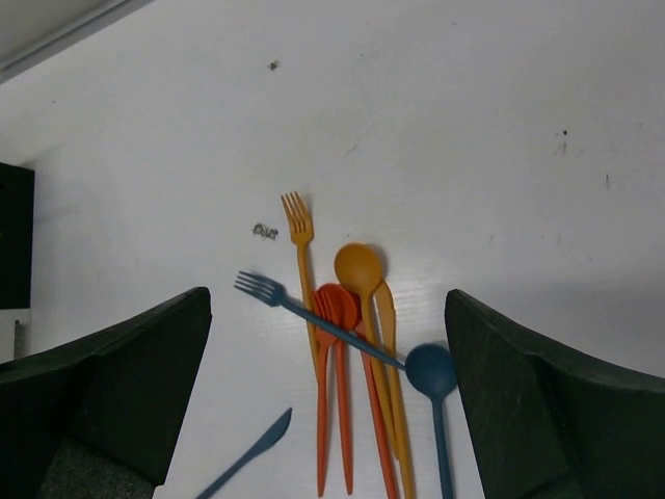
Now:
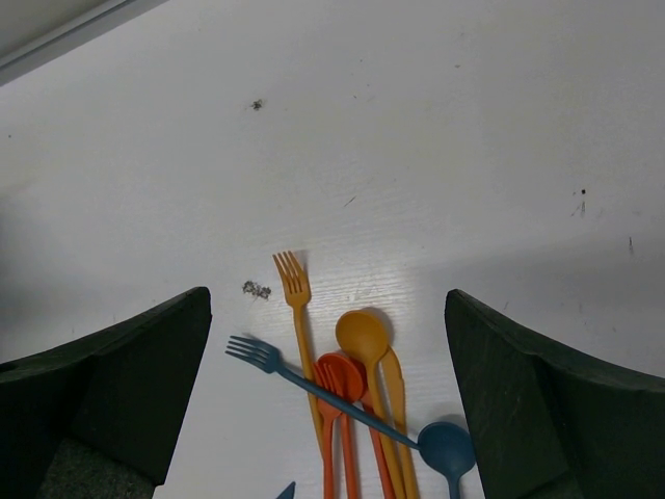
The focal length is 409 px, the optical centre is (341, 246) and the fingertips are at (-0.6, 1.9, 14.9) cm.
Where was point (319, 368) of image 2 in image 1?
[318, 298]
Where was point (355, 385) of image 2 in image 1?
[350, 314]
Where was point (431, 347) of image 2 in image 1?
[421, 277]
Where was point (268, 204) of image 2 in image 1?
[279, 154]
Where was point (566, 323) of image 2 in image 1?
[546, 253]
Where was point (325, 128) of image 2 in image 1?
[333, 84]
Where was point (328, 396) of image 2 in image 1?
[325, 324]
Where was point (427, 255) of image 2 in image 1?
[420, 194]
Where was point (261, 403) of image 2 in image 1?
[264, 334]
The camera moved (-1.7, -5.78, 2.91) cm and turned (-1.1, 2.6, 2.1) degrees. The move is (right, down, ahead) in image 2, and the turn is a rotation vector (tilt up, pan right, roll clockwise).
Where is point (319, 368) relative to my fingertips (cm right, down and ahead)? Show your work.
Match in image 1: (318, 298)
Lens distortion: small
With the camera's turn undone = (318, 298) rotated by (1.1, -2.6, -2.1) degrees = (301, 291)
Parallax in y = 291 - 368 = -77 px
Pixels from centre = 291 - 246 = 45 px
Depth = (focal length * move down - pixels from centre * move ahead) / parallax = (409 * (-5.78) - 45 * 2.91) / (-77) = (-2364.02 - 130.95) / (-77) = -2494.97 / (-77) = 32.4 cm
Right of the camera = (x - centre x) * depth / focal length = (319 - 341) * 32.4 / 409 = -1.7 cm
Down from the camera = (y - centre y) * depth / focal length = (368 - 246) * 32.4 / 409 = 9.7 cm
From the fingertips = (right, down, depth) - fingertips = (-1.7, 9.7, 32.4) - (-0.6, 1.9, 14.9) = (-1.1, 7.8, 17.5) cm
If I closed now, would that point be between the fingertips? no
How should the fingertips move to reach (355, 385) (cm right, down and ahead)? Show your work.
Match in image 1: (350, 314)
Lens distortion: small
With the camera's turn undone = (350, 314) rotated by (1.1, -2.6, -2.1) degrees = (334, 306)
Parallax in y = 306 - 385 = -79 px
Pixels from centre = 306 - 246 = 60 px
Depth = (focal length * move down - pixels from centre * move ahead) / parallax = (409 * (-5.78) - 60 * 2.91) / (-79) = (-2364.02 - 174.6) / (-79) = -2538.62 / (-79) = 32.1 cm
Right of the camera = (x - centre x) * depth / focal length = (355 - 341) * 32.1 / 409 = 1.1 cm
Down from the camera = (y - centre y) * depth / focal length = (385 - 246) * 32.1 / 409 = 10.9 cm
From the fingertips = (right, down, depth) - fingertips = (1.1, 10.9, 32.1) - (-0.6, 1.9, 14.9) = (1.7, 9.0, 17.2) cm
If I closed now, would that point be between the fingertips? no
